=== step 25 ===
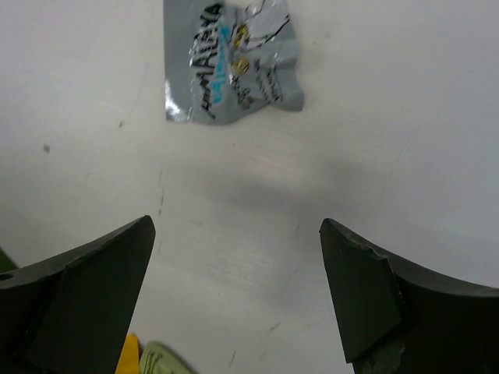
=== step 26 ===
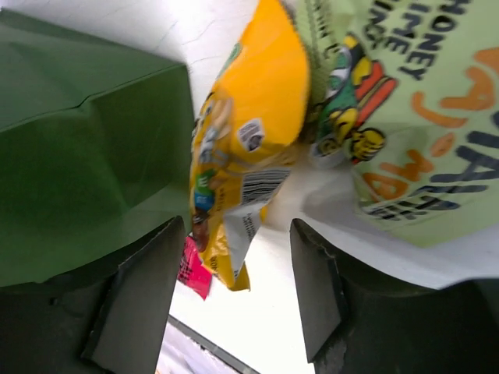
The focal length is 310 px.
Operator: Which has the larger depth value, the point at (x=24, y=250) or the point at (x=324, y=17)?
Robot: The point at (x=24, y=250).
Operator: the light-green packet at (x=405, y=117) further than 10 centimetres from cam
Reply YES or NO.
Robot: NO.
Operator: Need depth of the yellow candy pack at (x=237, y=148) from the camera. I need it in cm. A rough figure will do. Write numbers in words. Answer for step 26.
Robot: Nine centimetres.
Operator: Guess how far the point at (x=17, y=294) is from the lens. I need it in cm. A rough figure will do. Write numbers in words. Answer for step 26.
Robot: Four centimetres.
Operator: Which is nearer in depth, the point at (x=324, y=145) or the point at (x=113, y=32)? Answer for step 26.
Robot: The point at (x=324, y=145).
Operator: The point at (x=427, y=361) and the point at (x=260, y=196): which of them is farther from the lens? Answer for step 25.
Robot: The point at (x=260, y=196).
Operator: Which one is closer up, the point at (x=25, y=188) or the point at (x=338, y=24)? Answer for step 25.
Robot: The point at (x=338, y=24).
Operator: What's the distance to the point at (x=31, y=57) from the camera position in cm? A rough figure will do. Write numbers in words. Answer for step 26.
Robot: Thirteen centimetres.
